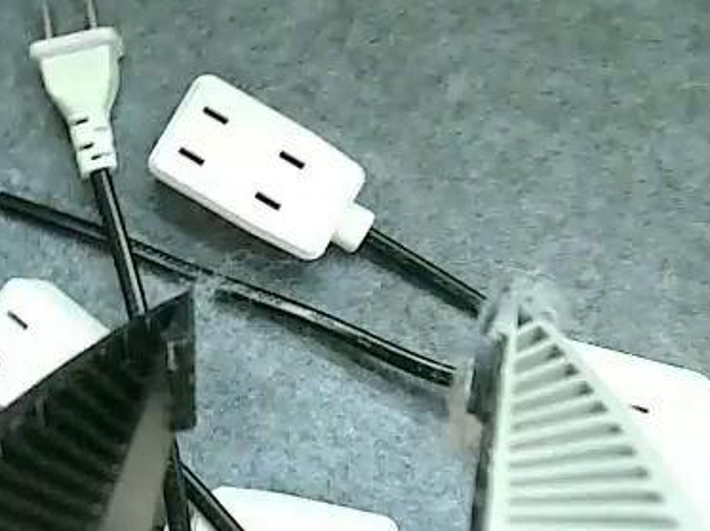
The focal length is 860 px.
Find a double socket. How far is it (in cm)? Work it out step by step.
Location: (259, 166)
Edges: (172, 118), (350, 224)
Apparent size = sqrt((350 - 172)^2 + (224 - 118)^2) = 207 px
Real size: about 5.3 cm
Distance = focal length * real size / apparent size = 860 * 5.3 / 207 = 22.0 cm
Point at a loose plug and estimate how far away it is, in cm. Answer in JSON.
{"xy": [80, 75], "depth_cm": 23.4}
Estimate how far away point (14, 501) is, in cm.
9.0
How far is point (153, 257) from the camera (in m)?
0.232
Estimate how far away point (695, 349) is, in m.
0.217
